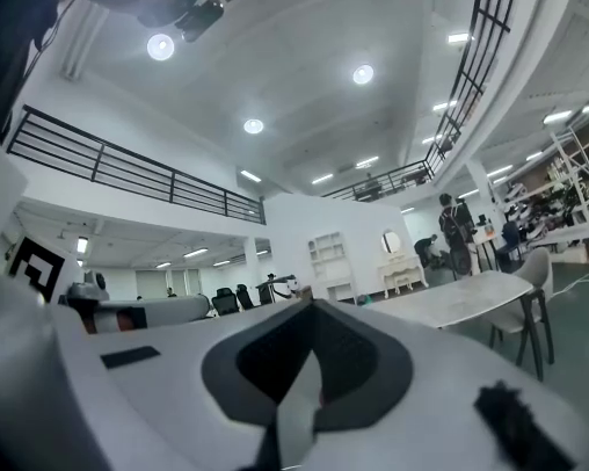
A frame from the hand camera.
Which is nearest the camera out of the surface at (289, 111) and the surface at (344, 88)?
The surface at (344, 88)

What depth does the camera see the surface at (281, 158) at?
About 6.87 m

Tell me the distance from the viewpoint to the surface at (348, 86).
About 3.91 m

Work out how far the surface at (442, 284) is from the camera's viewpoint.
About 2.94 m

Tell me the distance from the viewpoint to the surface at (205, 136).
About 4.99 m

6.6 m — is the surface at (364, 279) closer than that to the camera?
Yep

Estimate, in the real 3D scene, the distance from the surface at (344, 88) to the surface at (289, 111).
About 1.92 m

